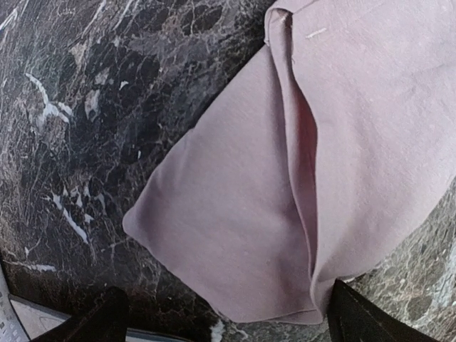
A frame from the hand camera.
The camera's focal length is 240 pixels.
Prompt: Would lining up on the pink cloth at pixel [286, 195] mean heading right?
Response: Yes.

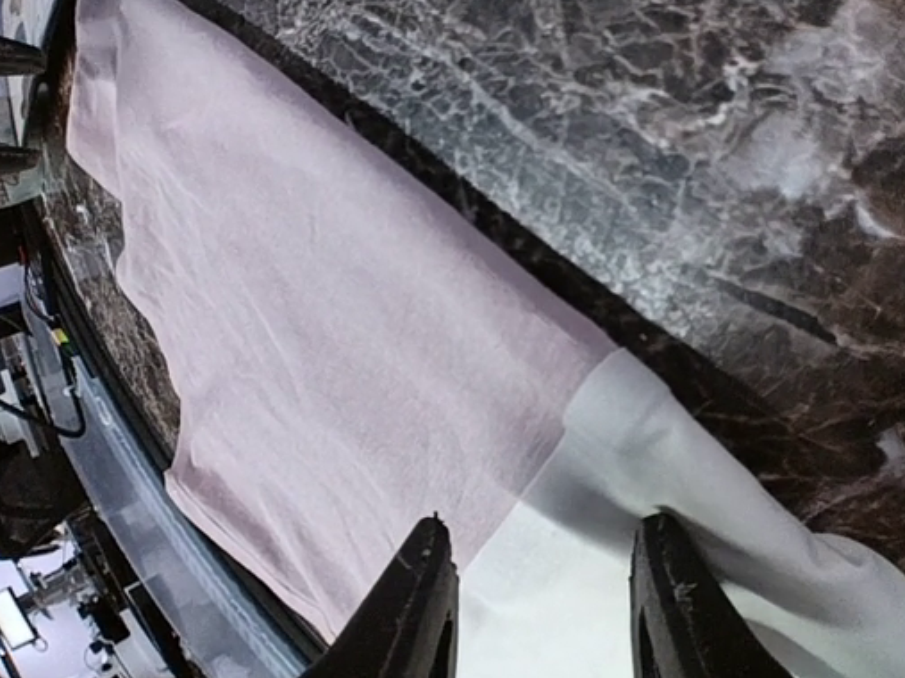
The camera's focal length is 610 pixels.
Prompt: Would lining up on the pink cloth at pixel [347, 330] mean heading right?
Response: No.

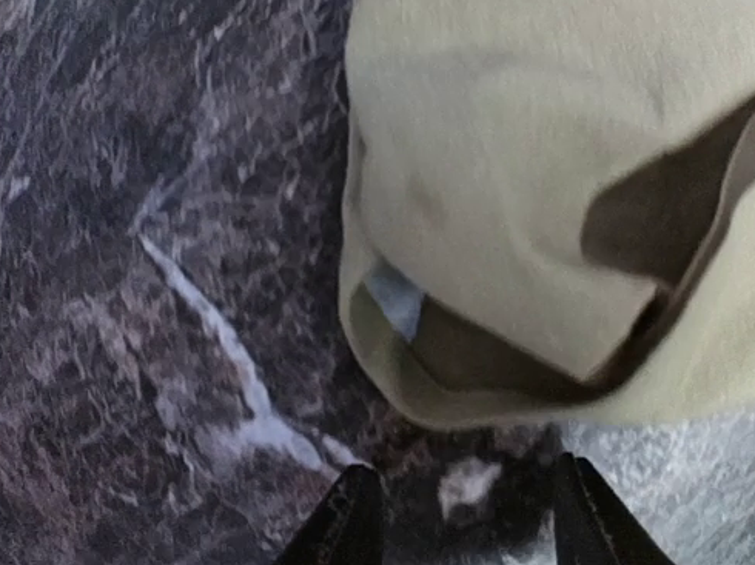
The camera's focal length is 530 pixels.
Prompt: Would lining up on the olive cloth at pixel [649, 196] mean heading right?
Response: Yes.

